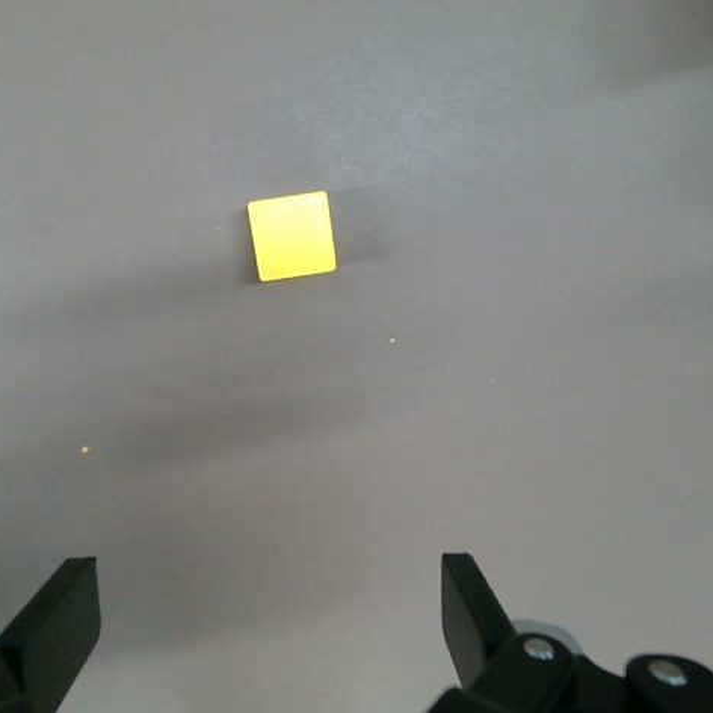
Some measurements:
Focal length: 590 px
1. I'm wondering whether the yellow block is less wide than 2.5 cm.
No.
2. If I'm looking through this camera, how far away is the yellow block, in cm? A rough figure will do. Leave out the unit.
37
